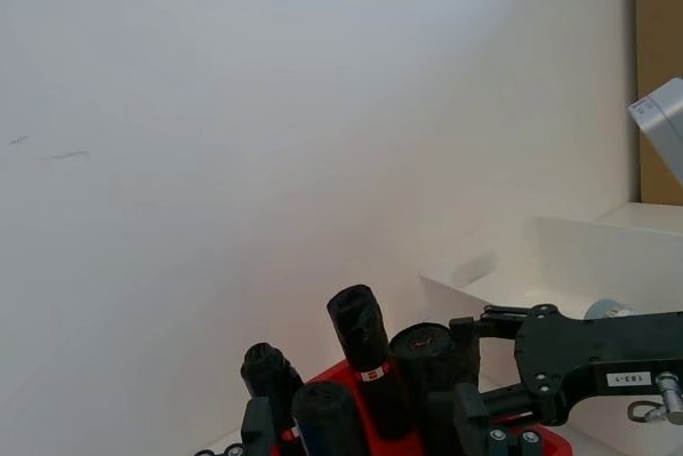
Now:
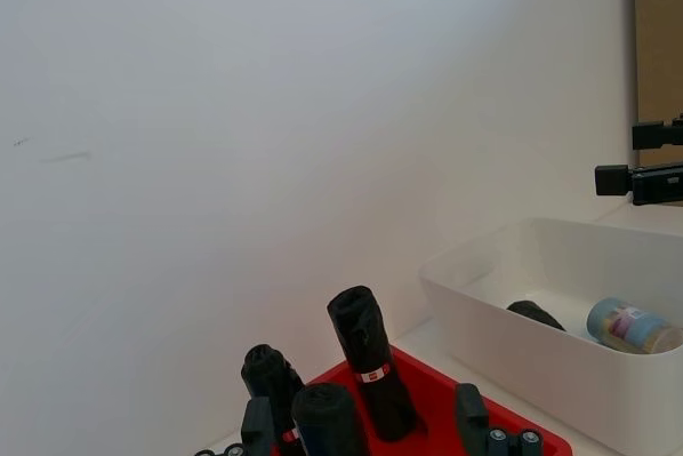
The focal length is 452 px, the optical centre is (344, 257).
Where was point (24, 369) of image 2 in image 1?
[23, 368]
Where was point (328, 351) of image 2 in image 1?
[328, 349]
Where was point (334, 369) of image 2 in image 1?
[333, 368]
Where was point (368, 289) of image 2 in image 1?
[367, 288]
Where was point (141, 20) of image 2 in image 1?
[140, 17]
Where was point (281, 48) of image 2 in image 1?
[281, 46]
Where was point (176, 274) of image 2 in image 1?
[175, 273]
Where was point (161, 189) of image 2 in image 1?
[160, 187]
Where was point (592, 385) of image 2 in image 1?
hidden
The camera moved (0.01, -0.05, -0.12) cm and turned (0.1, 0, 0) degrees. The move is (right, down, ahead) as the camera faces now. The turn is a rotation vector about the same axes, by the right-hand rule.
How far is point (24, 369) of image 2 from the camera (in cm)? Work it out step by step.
Match in image 1: (23, 368)
Lens distortion: small
Without the rotation = (23, 368) rotated by (-0.1, 0, 0) degrees = (23, 369)
Shift in x = 23 - 24 = -1 px, too small to triangulate
Depth ≈ 42.3 cm
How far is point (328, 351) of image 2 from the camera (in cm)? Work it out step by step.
Match in image 1: (328, 349)
Lens distortion: small
Without the rotation = (328, 349) rotated by (-0.1, 0, 0) degrees = (328, 350)
Shift in y = 350 - 351 = -1 px, too small to triangulate
Depth ≈ 58.8 cm
